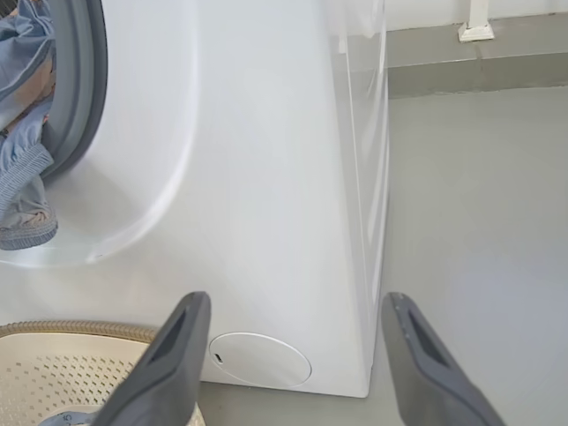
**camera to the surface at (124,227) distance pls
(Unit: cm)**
35.7 cm

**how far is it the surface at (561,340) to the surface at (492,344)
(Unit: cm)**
7.5 cm

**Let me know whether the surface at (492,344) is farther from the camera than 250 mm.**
Yep

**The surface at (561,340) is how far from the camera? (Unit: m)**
0.479 m

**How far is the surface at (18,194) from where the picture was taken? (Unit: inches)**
11.9 in

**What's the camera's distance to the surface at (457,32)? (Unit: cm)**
98.2 cm

